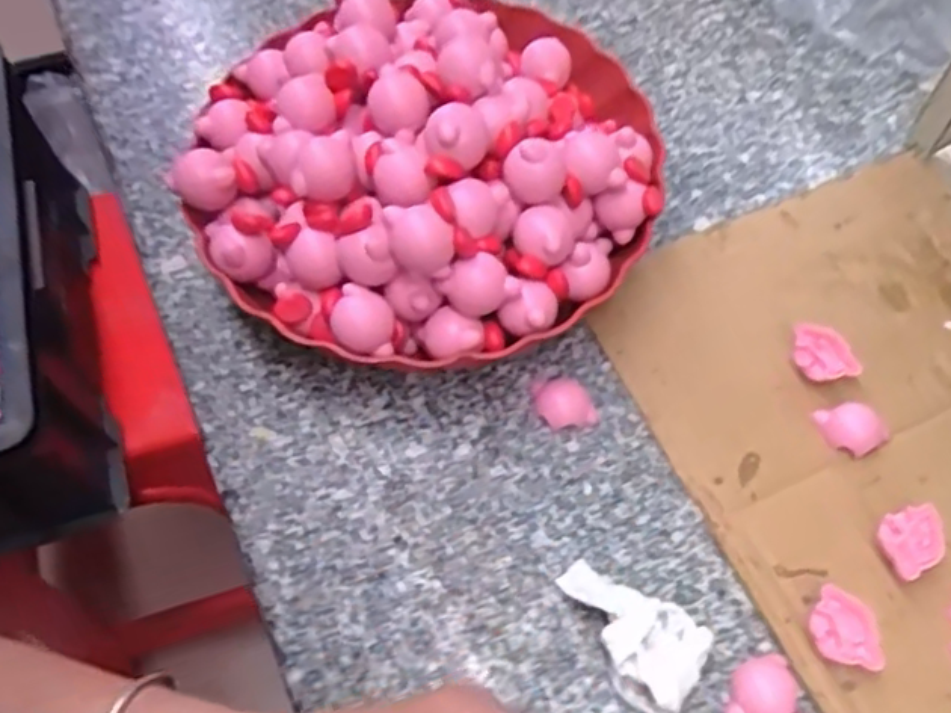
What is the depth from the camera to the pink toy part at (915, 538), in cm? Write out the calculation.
Opposite edges: (889, 513), (917, 580)
Real span across the line of sight ~ 3.4 cm
Span in the image = sqrt((917 - 889)**2 + (580 - 513)**2) = 73 px
Focal length ~ 840 px
Depth = focal length * real span / span in the image = 840 * 3.4 / 73 = 39.1 cm
